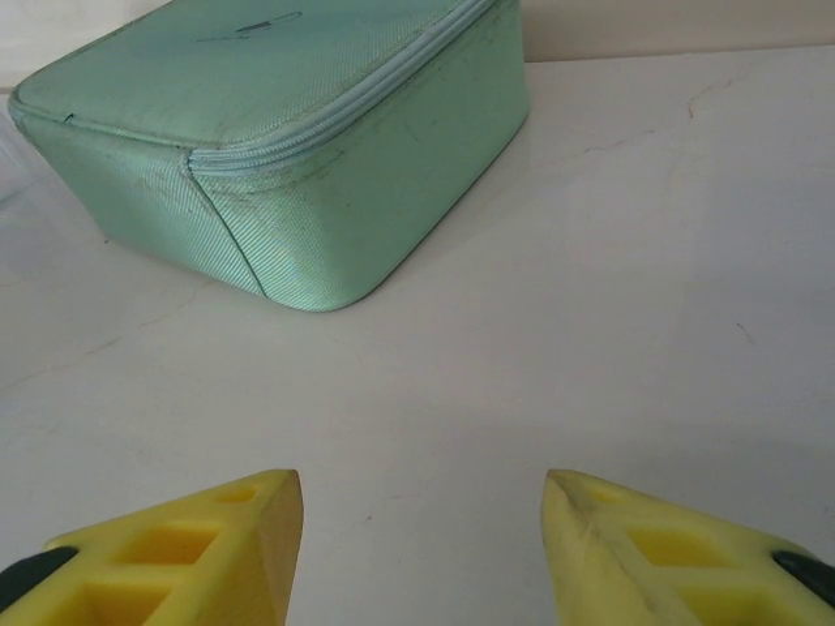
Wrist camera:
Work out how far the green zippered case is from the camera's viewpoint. About 191 millimetres
